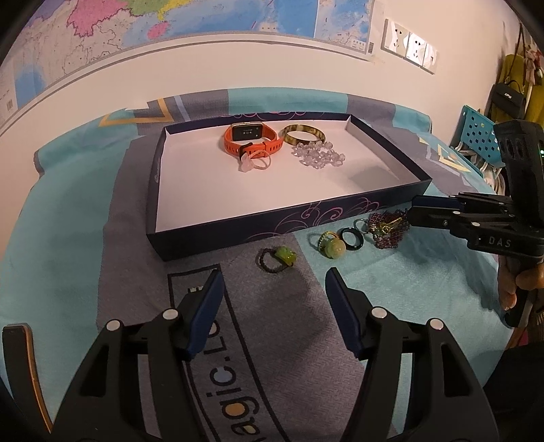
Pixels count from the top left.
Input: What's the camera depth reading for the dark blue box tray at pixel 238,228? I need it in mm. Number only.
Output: 141
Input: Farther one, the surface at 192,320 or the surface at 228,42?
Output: surface at 228,42
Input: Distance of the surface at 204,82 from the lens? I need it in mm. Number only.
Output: 291
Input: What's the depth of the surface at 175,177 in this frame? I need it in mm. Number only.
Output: 200
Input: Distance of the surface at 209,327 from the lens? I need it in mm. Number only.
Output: 83
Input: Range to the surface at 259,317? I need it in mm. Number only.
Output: 122
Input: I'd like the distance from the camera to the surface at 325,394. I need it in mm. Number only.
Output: 88
